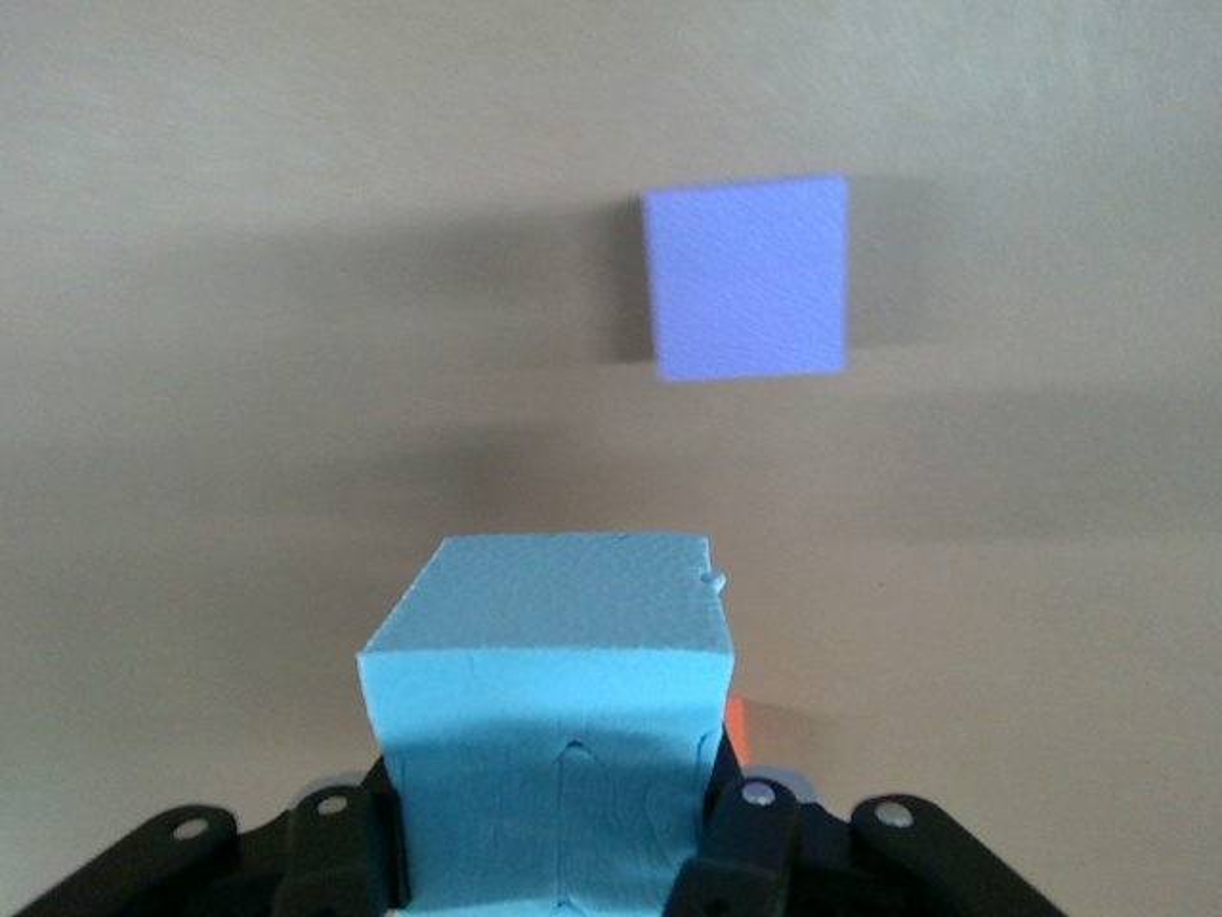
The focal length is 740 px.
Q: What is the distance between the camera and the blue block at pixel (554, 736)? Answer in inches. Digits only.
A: 4.5
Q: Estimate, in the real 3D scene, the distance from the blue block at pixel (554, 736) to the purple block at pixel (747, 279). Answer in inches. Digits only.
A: 6.0
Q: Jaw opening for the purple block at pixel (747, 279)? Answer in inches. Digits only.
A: 2.3
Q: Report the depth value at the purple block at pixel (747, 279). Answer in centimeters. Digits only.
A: 22.0
